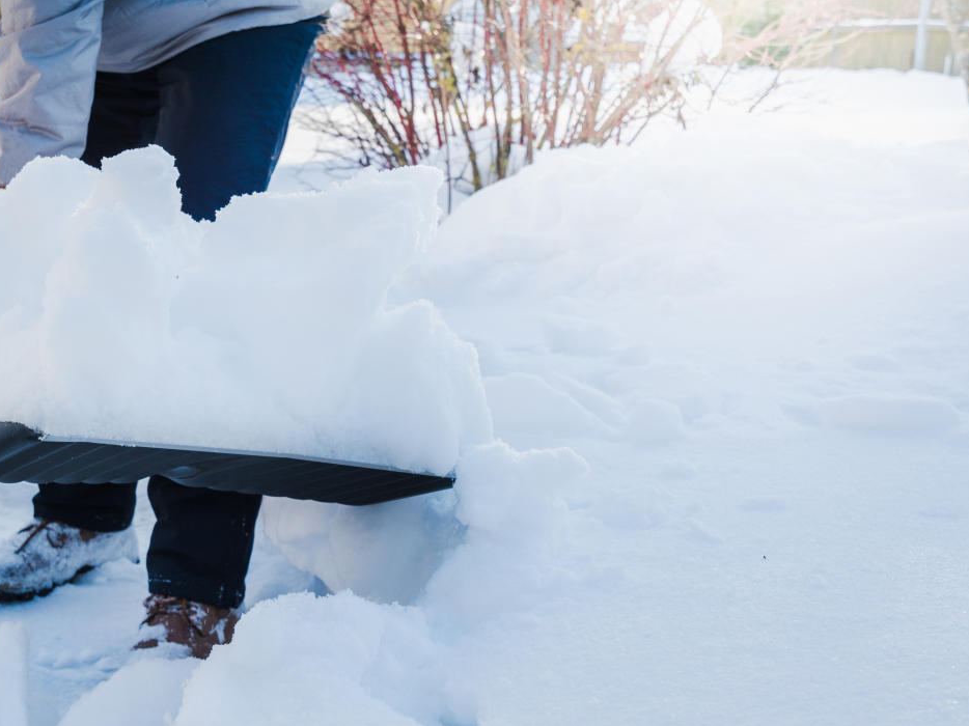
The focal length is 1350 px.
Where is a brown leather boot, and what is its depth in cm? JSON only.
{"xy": [187, 624], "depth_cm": 159.5}
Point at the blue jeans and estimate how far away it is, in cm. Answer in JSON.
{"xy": [214, 169], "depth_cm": 164.5}
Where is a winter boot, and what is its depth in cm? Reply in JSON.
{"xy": [45, 560], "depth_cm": 182.3}
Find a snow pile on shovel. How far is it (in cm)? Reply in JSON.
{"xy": [188, 313], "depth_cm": 139.7}
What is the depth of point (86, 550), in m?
1.874
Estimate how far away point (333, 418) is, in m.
1.414
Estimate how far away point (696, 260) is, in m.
2.558
